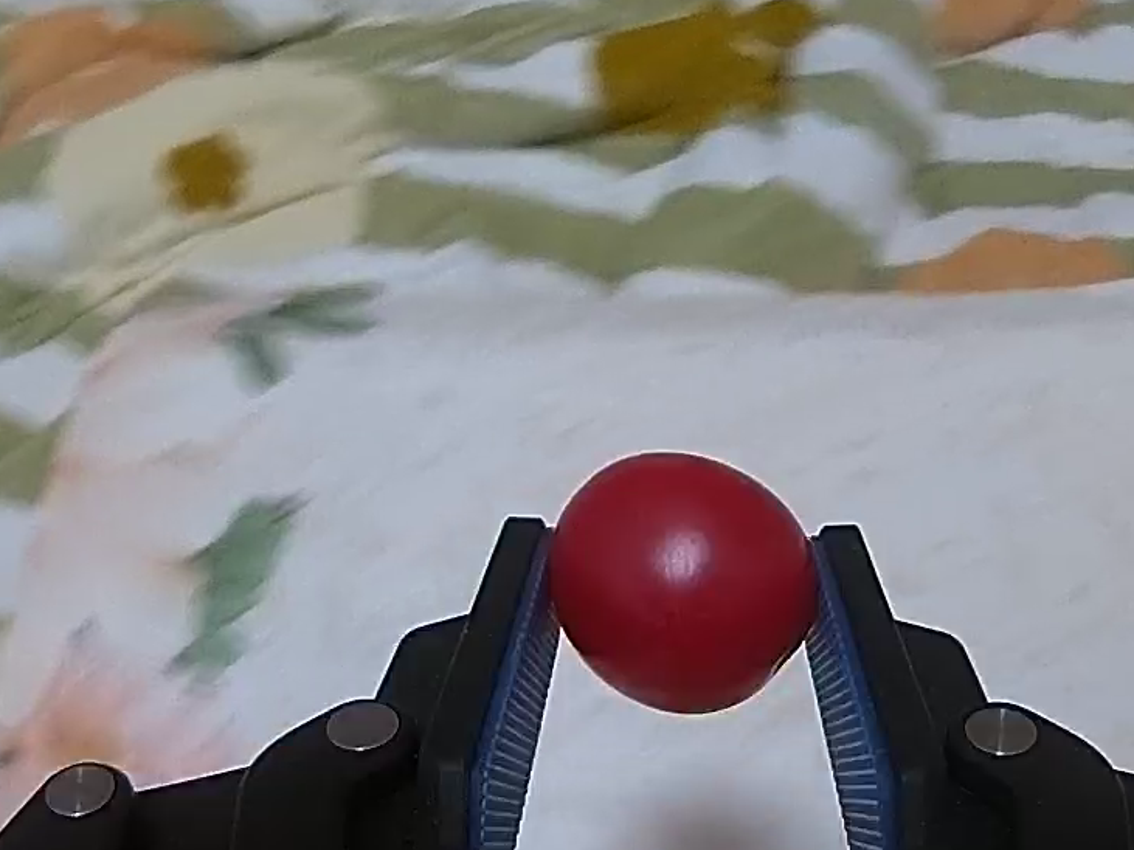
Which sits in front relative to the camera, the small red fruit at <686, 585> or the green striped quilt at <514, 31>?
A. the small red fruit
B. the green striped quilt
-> A. the small red fruit
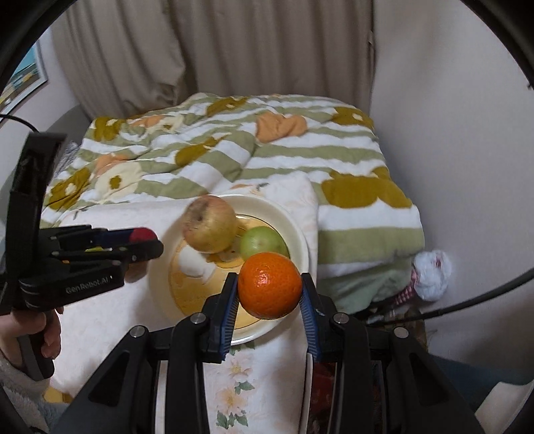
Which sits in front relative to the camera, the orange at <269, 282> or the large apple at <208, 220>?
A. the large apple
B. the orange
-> B. the orange
